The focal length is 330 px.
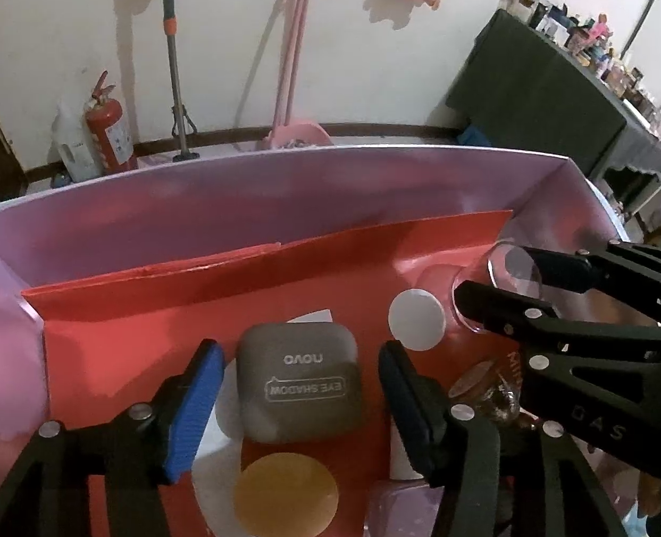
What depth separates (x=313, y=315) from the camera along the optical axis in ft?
0.484

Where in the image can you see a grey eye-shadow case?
[300, 392]

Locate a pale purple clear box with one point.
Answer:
(401, 525)

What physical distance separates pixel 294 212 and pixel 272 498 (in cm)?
11.0

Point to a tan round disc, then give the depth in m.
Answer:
(285, 498), 0.095 m

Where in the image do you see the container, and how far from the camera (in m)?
[512,270], 0.141 m

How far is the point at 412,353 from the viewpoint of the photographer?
5.95 inches

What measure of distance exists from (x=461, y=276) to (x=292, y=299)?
0.090 m

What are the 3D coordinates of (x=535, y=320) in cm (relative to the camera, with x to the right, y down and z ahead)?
(7.7, 1.9, 10.4)

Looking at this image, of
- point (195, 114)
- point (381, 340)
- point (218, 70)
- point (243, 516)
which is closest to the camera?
point (243, 516)

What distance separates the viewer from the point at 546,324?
0.328ft

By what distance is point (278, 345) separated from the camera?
0.392 ft

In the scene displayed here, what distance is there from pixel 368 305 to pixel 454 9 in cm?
127.0

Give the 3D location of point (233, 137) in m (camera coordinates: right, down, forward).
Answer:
(-0.365, -0.502, 1.147)

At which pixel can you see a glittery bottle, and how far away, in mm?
[488,392], 123 mm

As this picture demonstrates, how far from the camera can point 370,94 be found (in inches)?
45.93

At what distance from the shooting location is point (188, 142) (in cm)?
108.5

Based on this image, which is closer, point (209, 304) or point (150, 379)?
point (150, 379)

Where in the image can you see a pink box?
[249, 201]

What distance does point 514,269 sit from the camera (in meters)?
0.141

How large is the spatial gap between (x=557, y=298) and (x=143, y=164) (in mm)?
1248

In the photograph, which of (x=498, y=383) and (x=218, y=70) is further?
(x=218, y=70)

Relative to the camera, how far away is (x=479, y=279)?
0.145 m
